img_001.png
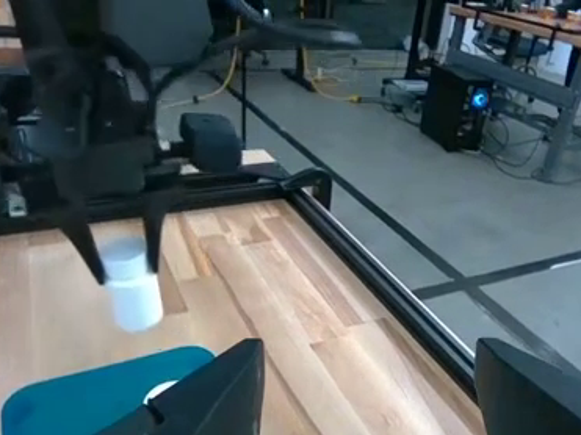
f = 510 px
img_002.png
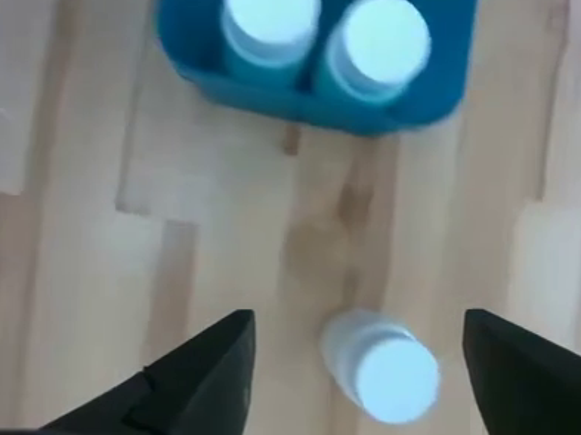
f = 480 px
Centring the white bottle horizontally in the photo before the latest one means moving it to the right.
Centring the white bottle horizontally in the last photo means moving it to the left.
